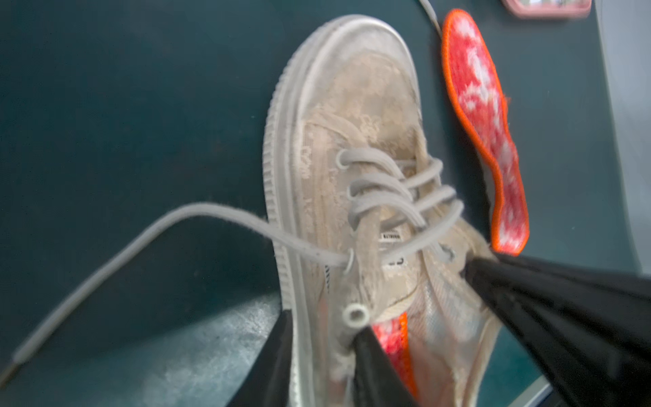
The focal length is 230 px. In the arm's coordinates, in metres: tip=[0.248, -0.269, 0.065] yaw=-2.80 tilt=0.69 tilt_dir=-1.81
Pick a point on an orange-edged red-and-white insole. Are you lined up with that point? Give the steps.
Orange-edged red-and-white insole: at (478, 99)
Going straight down, the gripper lands at: (304, 308)
Error right in the image ≈ 0.180 m
Error up in the image ≈ 0.148 m
Image right, in the arm's axes = (cos(yaw), sin(yaw)) = (cos(-2.80), sin(-2.80)) = (-0.942, -0.335)
Image up, in the arm's axes = (-sin(yaw), cos(yaw)) = (0.335, -0.942)
Move = error right × image right + error up × image up = 0.180 × (-0.942, -0.335) + 0.148 × (0.335, -0.942) = (-0.120, -0.200) m
New position = tip + move = (0.248, -0.269) + (-0.120, -0.200) = (0.128, -0.469) m
Distance to move = √((-0.120)² + (-0.200)²) = 0.233 m
Lined up (within 0.02 m)? 0.233 ≥ 0.02, so no
